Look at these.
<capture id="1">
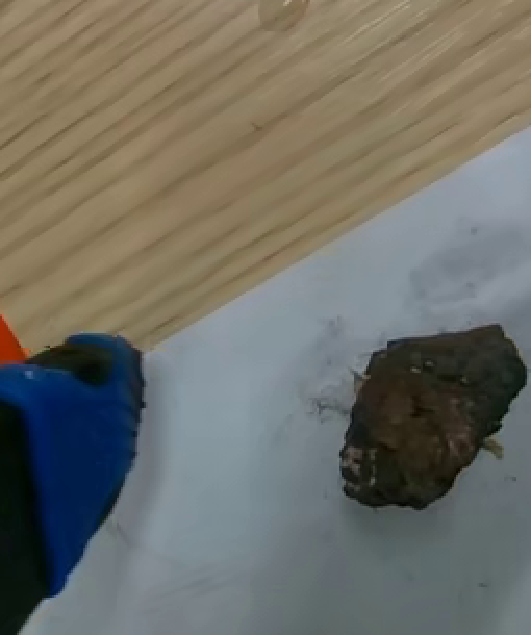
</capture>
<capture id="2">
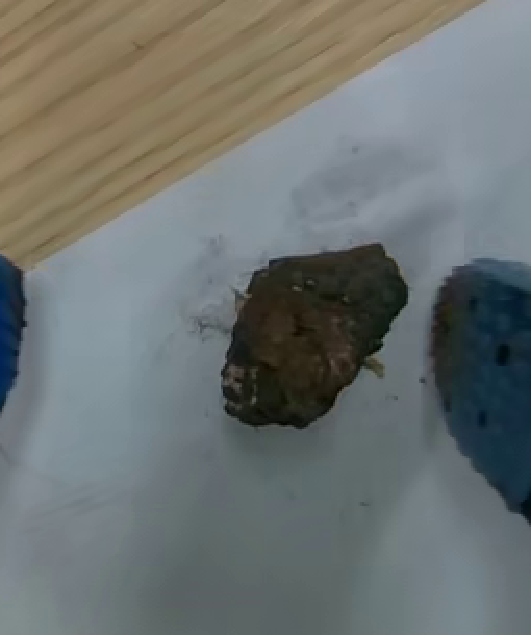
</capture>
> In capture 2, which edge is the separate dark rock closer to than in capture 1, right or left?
left
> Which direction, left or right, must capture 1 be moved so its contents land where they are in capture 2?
left
